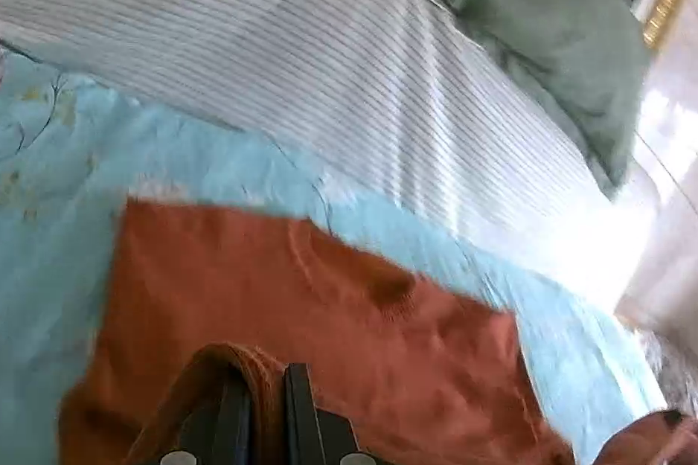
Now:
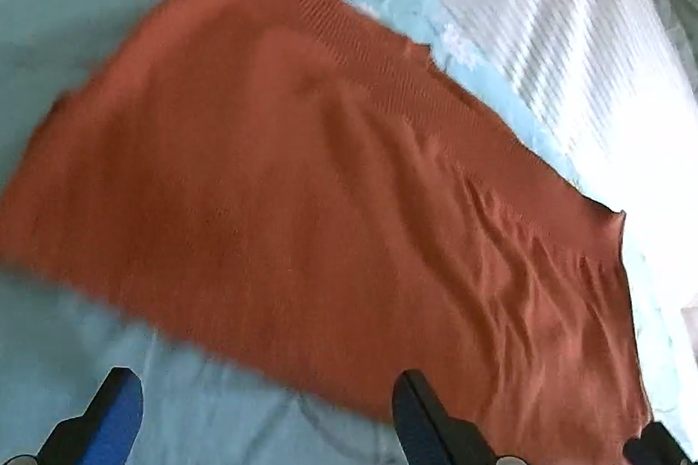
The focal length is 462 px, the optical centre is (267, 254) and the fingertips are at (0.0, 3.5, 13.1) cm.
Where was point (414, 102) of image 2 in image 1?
[308, 281]
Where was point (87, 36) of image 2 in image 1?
[63, 329]
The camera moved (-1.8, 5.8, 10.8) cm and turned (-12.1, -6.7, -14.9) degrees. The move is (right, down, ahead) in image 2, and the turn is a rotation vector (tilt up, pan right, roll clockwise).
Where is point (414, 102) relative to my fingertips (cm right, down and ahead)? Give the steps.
In image 1: (308, 281)
Lens distortion: too large to triangulate
Depth by eye ≈ 31.8 cm
Right of the camera ≈ 10.9 cm
Down from the camera ≈ -11.4 cm
From the fingertips = (right, down, depth) − fingertips = (10.9, -11.4, 31.8) − (0.0, 3.5, 13.1) = (10.9, -14.9, 18.7) cm
Between the fingers? no
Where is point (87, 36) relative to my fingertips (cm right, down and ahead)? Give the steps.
In image 1: (63, 329)
Lens distortion: too large to triangulate
Depth by eye ≈ 18.3 cm
Right of the camera ≈ -8.3 cm
Down from the camera ≈ -10.0 cm
From the fingertips = (right, down, depth) − fingertips = (-8.3, -10.0, 18.3) − (0.0, 3.5, 13.1) = (-8.3, -13.5, 5.2) cm
Between the fingers? no
